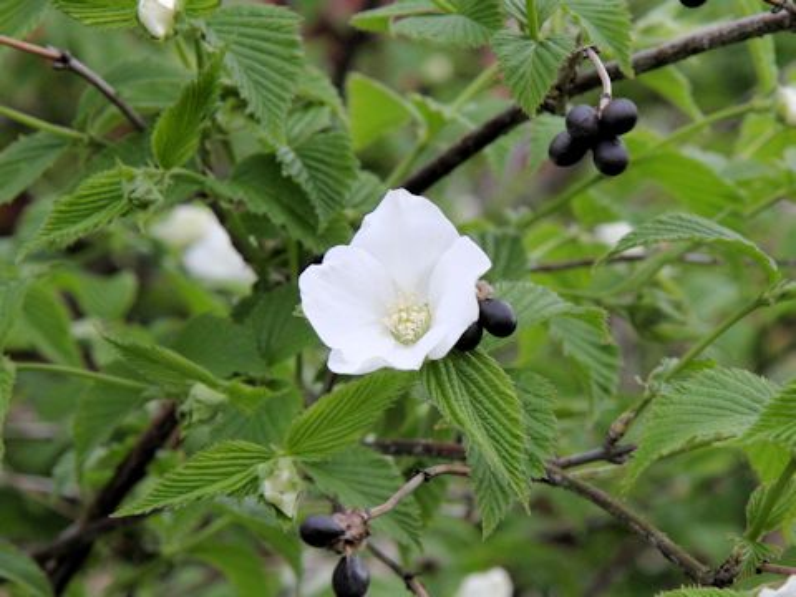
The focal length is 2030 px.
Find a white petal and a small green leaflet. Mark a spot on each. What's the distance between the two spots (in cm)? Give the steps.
White petal: at (455, 292), depth ~ 42.8 cm
Small green leaflet: at (692, 234), depth ~ 44.6 cm
Gap in the image plane ~ 5.4 cm
Depth gap = 44.6 - 42.8 = 1.8 cm
Straight-line distance = sqrt(gap in the image plane**2 + depth gap**2) = sqrt(5.4**2 + 1.8**2) = 5.7 cm
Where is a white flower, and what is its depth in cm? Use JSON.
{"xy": [395, 289], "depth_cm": 45.7}
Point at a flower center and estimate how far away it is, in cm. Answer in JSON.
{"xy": [408, 320], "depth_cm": 44.9}
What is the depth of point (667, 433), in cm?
43.7
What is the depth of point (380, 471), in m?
0.482
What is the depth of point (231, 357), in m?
0.508
